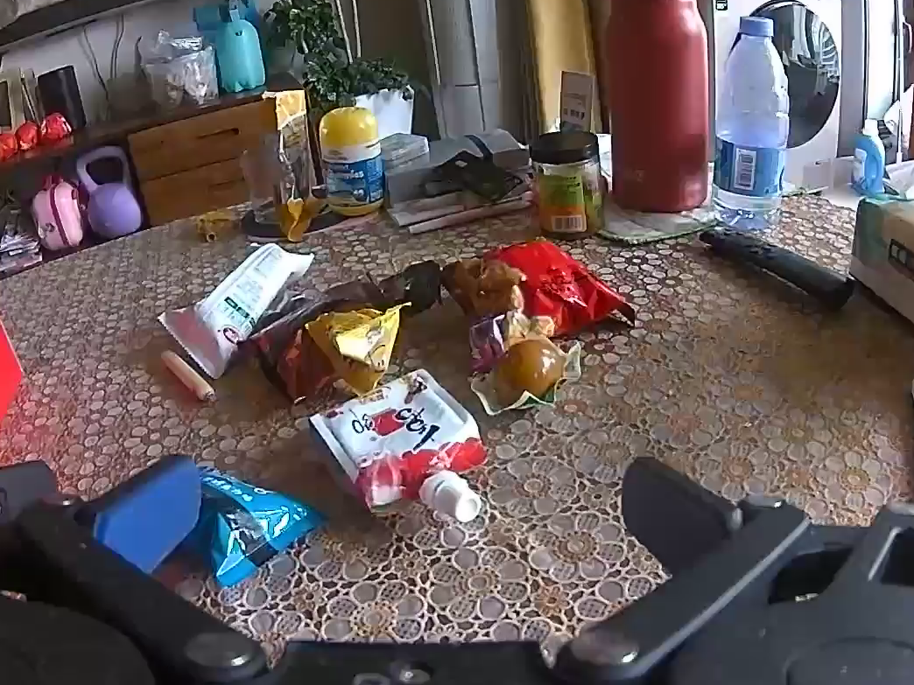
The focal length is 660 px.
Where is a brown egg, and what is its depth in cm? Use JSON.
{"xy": [531, 367], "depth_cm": 36.2}
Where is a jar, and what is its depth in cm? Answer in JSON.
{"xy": [565, 157], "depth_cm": 53.5}
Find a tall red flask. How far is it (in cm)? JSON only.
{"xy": [653, 43], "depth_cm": 52.5}
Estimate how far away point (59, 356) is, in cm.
50.6
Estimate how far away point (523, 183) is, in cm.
65.7
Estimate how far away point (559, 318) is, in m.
0.417
